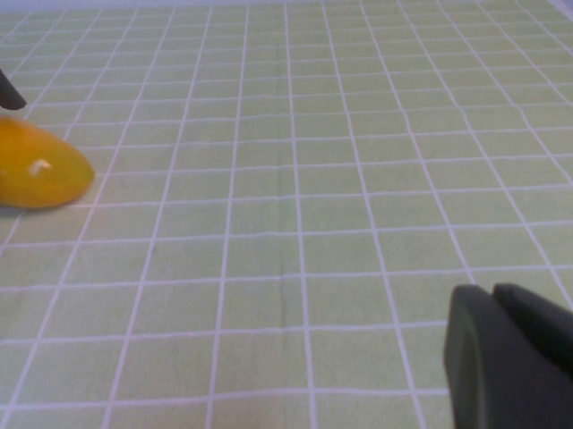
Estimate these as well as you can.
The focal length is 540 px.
Query: Give me the range from the camera to the surface at (38, 68). [cm] Number only.
Result: 60.6
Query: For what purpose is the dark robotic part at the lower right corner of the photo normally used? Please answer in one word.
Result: Grasping
Query: Tell me by how much the surface at (480, 37) is farther from the camera than the mango at (40, 165). [cm] Number only.
Result: 30.5
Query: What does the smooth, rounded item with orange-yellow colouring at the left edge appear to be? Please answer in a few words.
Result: A mango, partly out of view
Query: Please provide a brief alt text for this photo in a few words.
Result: Pale tiled surface with a fruit at the edge
